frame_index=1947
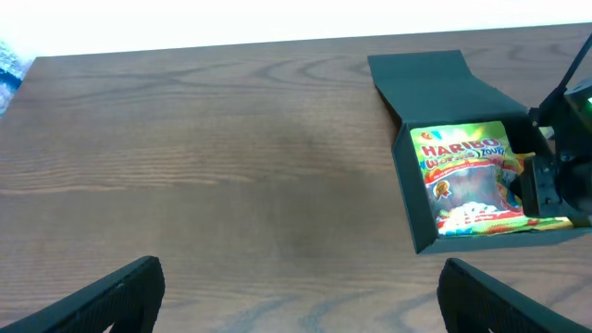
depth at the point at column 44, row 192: 0.512 m.
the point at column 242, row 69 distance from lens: 0.638 m.
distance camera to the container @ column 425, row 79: 0.596 m.
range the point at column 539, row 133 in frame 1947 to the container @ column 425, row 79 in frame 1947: 0.228 m.
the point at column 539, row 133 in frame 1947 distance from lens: 0.434 m.
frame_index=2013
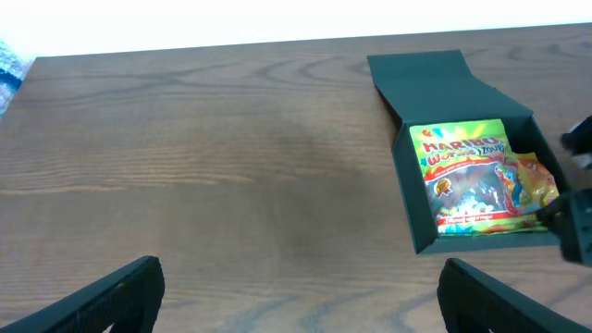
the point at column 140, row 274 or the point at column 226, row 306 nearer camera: The point at column 140, row 274.
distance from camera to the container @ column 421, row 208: 0.421 m.
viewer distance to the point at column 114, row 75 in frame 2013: 0.648 m.
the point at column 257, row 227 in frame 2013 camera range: 0.466 m.
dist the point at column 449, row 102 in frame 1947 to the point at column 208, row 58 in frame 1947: 0.499 m.
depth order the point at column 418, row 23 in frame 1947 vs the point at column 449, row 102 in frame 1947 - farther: The point at column 418, row 23 in frame 1947.
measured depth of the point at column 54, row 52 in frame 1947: 0.685 m.
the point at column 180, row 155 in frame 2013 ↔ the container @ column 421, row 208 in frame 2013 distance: 0.409 m.
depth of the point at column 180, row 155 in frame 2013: 0.538 m.
